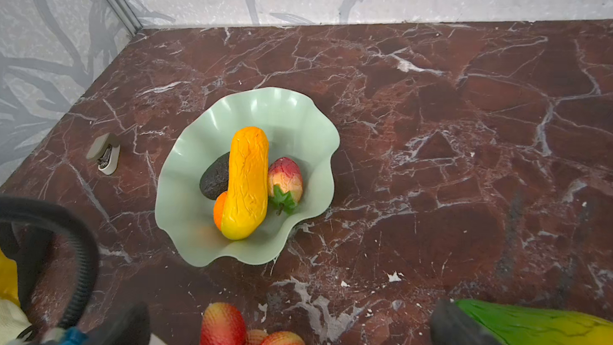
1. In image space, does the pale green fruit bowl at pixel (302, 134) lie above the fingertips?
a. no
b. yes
b.
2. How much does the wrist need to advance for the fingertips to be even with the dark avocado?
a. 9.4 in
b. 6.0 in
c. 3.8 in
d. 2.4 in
a.
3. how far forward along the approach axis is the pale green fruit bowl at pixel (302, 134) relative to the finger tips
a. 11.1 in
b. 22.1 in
a.
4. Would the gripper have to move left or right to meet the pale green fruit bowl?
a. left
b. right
b.
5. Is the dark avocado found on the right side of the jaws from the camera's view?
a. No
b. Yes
a.
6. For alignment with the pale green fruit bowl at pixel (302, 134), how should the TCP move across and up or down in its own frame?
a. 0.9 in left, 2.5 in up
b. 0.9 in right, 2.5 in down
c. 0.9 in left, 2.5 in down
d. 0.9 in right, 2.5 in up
b.
